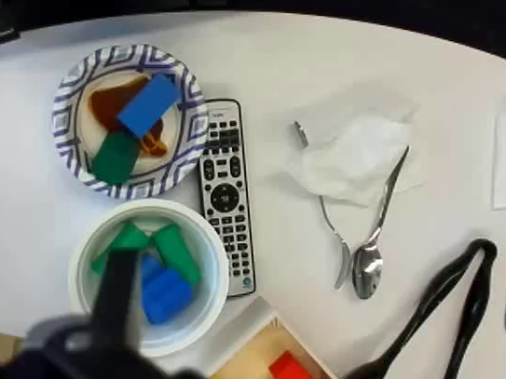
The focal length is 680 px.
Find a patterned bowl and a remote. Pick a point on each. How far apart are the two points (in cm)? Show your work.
Patterned bowl: pixel (112, 65), depth ≈ 67.2 cm
Remote: pixel (224, 160), depth ≈ 70.4 cm
Offset across the image ≈ 14.4 cm
Depth offset = 70.4 - 67.2 = 3.2 cm
Total distance = √(offset across the image² + depth offset²) = √(14.4² + 3.2²) = 14.8 cm
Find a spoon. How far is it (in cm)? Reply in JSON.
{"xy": [369, 261], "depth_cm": 74.6}
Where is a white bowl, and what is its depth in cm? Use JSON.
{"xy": [166, 337], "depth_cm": 67.6}
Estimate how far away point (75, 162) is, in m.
0.666
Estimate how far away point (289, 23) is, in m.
0.720
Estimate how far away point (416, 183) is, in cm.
77.1
